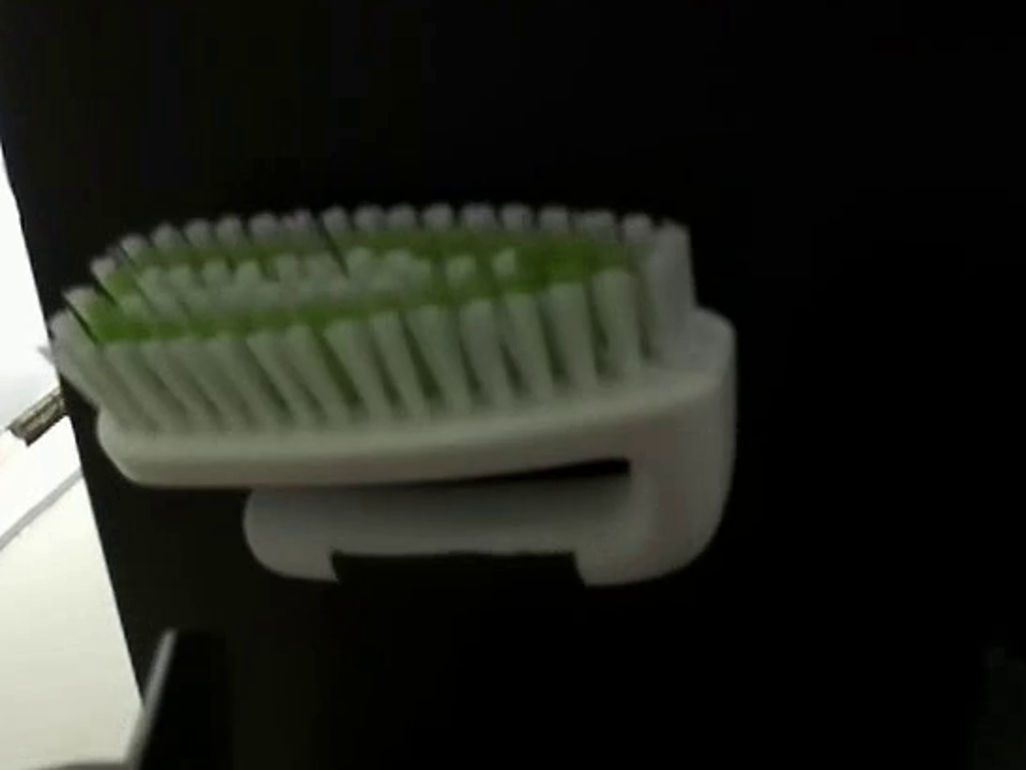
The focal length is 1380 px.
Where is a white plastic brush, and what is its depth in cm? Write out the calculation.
Pixel: (416, 393)
Edge pixels: (66, 383), (735, 400)
Size in pixels = √((735 − 66)² + (400 − 383)²) = 669 px
Physical size ≈ 10.3 cm
Depth = focal length × physical size ÷ size in pixels = 1380 × 10.3 ÷ 669 = 21.2 cm
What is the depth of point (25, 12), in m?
0.223
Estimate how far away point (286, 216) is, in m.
0.217
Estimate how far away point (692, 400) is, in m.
0.188
